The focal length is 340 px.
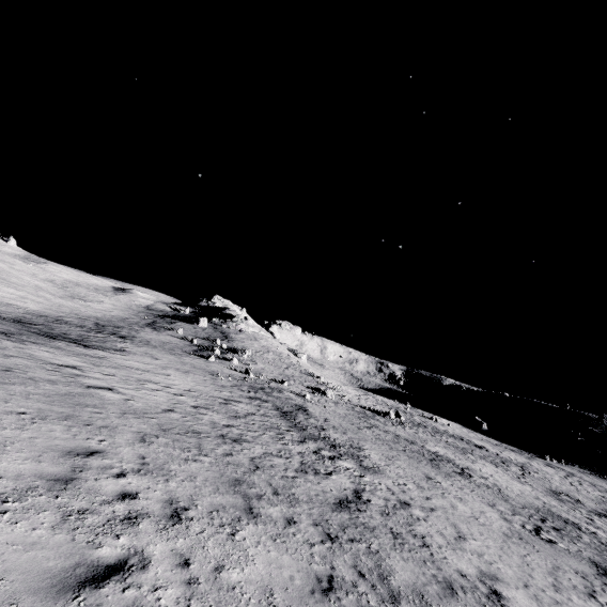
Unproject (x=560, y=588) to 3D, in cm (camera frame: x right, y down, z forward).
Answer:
(833, 928, 1182)

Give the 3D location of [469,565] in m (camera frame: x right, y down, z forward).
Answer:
(4.92, 7.84, 10.70)

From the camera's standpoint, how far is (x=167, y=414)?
14441 mm

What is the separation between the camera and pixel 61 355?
60.0 feet

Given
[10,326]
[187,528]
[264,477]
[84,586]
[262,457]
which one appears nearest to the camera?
[84,586]

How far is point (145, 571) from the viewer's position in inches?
193

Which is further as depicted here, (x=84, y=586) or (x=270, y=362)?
(x=270, y=362)

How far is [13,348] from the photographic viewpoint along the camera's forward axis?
15.2 metres

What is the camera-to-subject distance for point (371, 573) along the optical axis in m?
7.83

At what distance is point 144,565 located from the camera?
4.99m

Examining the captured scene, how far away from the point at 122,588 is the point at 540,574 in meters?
14.4

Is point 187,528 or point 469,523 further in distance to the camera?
point 469,523

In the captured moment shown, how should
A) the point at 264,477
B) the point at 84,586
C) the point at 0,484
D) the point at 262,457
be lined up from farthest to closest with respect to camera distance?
the point at 262,457
the point at 264,477
the point at 0,484
the point at 84,586

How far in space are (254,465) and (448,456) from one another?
31.5m

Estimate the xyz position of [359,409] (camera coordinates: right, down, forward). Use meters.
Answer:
(8.80, 17.04, 55.65)

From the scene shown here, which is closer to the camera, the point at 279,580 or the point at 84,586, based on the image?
the point at 84,586

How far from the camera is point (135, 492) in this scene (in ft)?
22.8

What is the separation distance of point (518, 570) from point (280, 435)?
36.4 ft

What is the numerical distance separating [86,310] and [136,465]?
7154cm

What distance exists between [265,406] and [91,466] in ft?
69.9

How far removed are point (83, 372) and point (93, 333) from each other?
28.0 meters

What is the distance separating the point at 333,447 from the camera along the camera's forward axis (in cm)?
2139

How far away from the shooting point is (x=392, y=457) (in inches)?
984
